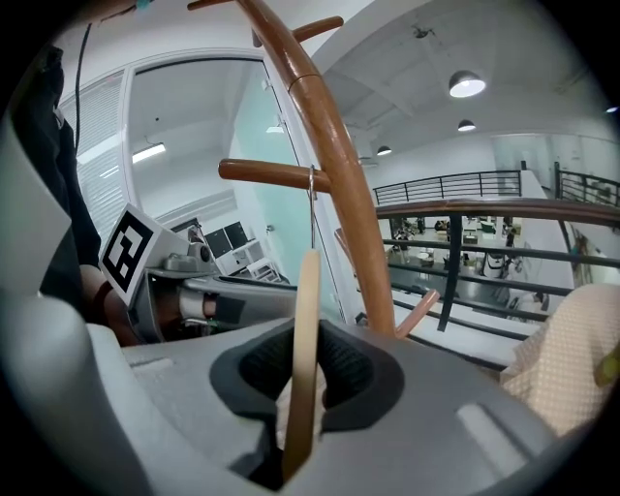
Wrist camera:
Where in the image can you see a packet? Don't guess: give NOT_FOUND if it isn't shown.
NOT_FOUND
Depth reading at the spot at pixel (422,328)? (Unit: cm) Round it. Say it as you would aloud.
eighty-eight centimetres
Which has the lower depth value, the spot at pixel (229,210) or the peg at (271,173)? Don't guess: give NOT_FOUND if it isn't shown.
the peg at (271,173)
